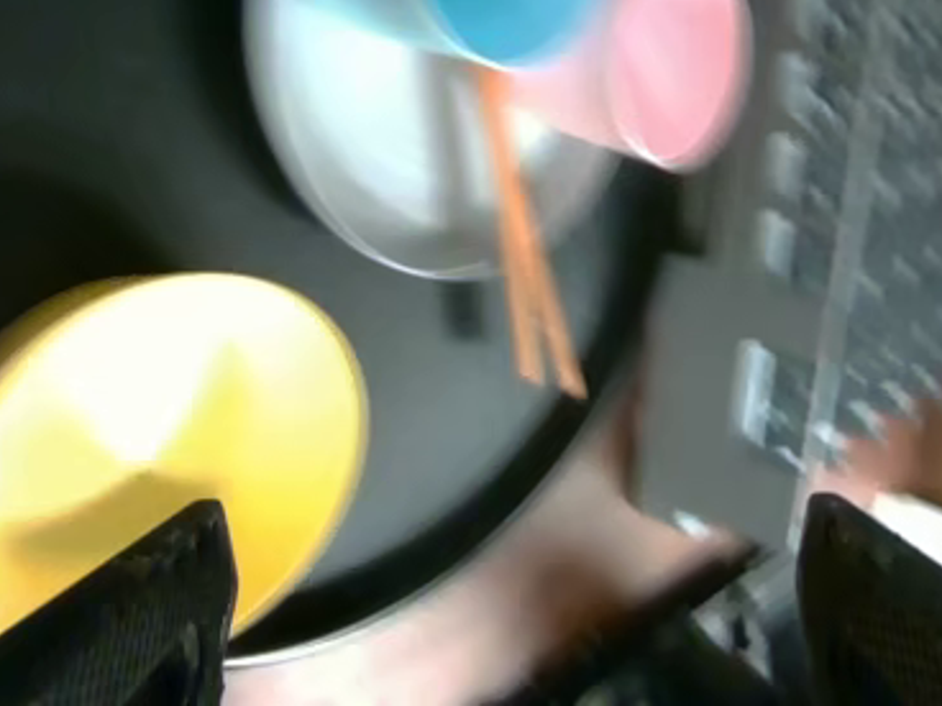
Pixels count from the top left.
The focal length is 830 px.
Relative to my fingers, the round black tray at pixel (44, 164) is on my left.
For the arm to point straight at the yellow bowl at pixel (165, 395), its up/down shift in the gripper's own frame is 4 inches down.
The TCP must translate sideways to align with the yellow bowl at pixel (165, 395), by 5 inches to the left.
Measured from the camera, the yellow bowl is 11 inches away.
